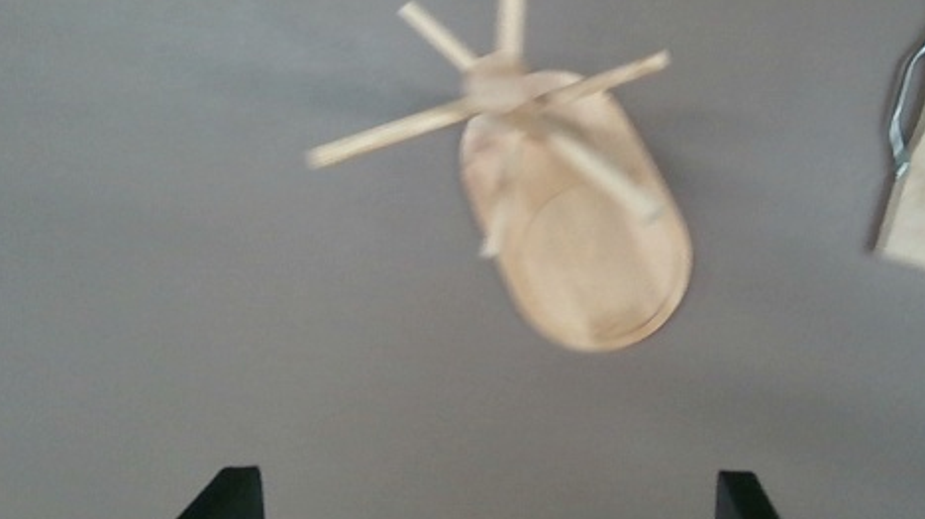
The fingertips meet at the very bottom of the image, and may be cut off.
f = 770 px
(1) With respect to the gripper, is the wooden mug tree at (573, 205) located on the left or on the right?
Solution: right
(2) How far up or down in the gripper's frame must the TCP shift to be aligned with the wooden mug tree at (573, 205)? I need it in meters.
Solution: up 0.040
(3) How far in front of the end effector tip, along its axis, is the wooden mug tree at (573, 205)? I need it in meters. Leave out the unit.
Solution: 0.420
